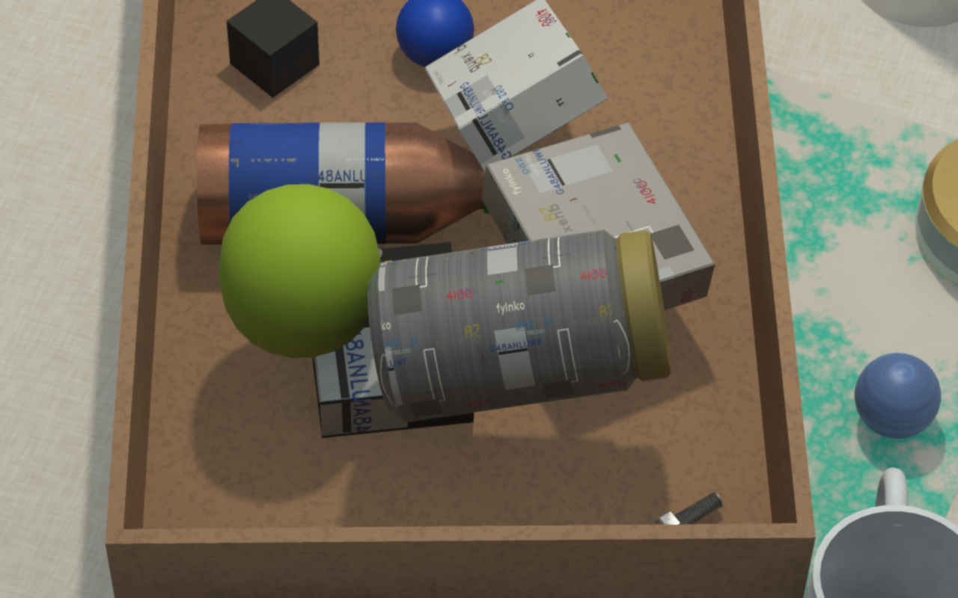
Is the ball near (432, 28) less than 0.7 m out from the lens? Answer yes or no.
No.

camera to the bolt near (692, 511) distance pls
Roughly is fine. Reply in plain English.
That's 1.3 m.

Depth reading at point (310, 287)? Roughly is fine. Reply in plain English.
It's about 1.2 m away.

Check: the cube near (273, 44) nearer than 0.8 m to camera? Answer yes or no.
No.

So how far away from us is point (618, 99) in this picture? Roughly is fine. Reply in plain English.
It's about 1.4 m away.

